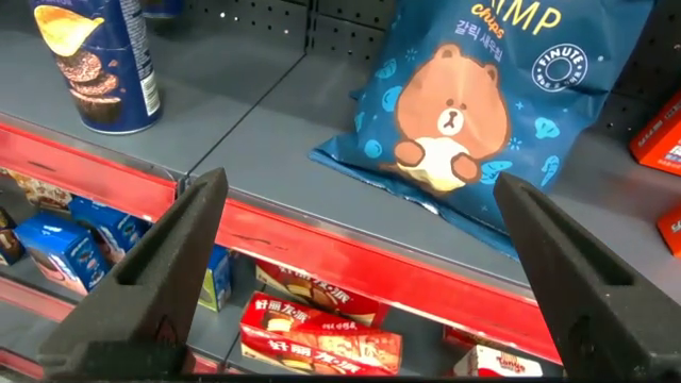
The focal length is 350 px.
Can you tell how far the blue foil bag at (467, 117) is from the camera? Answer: Approx. 22.2 centimetres.
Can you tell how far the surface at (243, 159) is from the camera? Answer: Approx. 28.2 centimetres.
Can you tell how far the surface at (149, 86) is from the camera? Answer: Approx. 27.7 centimetres.
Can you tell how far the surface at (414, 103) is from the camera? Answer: Approx. 23.1 centimetres.
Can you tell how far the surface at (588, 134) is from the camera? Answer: Approx. 40.6 centimetres.
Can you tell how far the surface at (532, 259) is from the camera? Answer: Approx. 9.9 centimetres.
